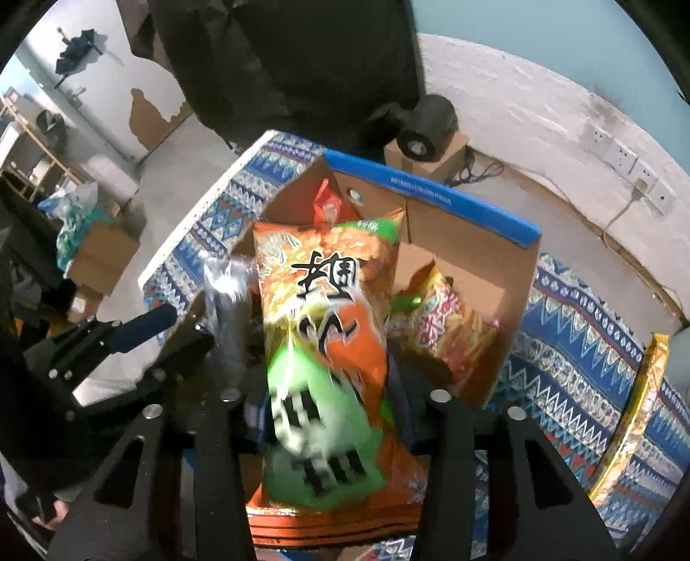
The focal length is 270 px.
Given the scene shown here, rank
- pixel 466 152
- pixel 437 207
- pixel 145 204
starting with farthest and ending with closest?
pixel 145 204, pixel 466 152, pixel 437 207

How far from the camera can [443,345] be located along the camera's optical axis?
0.510 feet

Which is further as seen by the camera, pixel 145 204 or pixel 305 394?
pixel 145 204

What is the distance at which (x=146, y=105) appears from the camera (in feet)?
4.51

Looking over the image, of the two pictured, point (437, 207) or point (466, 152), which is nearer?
point (437, 207)

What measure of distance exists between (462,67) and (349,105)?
356 mm

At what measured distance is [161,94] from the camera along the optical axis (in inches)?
55.42

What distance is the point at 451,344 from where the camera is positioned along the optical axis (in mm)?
154

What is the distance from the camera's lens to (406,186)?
21.9cm

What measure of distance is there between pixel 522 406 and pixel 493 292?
0.12m

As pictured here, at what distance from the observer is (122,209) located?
4.538 feet

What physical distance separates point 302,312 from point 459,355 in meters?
0.12

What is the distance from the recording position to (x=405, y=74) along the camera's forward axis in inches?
21.91

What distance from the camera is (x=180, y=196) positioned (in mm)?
1186

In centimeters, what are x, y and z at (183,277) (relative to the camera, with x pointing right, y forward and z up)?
(-24.5, 38.6, 0.3)

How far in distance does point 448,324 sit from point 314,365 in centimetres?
11.0

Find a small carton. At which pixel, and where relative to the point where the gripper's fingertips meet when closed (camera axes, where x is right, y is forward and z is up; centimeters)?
(440, 167), offset (29.7, 52.5, 35.0)

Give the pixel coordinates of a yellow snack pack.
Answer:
(634,419)

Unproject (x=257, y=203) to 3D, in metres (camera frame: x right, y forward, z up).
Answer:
(-0.121, 0.398, 0.120)
